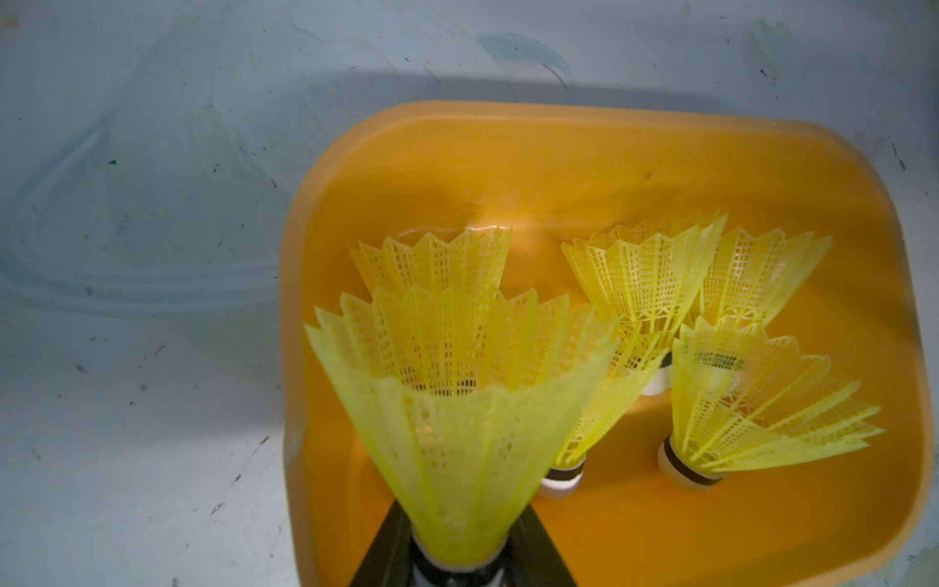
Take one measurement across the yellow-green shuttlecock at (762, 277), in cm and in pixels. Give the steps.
True size ≈ 3.7 cm
Edges: (714, 259), (796, 291)
Size in pixels = sqrt((796 - 714)^2 + (291 - 259)^2) = 88 px
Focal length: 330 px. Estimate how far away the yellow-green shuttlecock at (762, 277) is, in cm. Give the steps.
Distance from the camera = focal length * true size / size in pixels = 330 * 3.7 / 88 = 13.9 cm
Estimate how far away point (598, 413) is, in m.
0.128
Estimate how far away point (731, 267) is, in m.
0.146
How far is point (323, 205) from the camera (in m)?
0.093
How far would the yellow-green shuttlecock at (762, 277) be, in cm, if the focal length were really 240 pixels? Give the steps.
Distance from the camera = focal length * true size / size in pixels = 240 * 3.7 / 88 = 10.1 cm
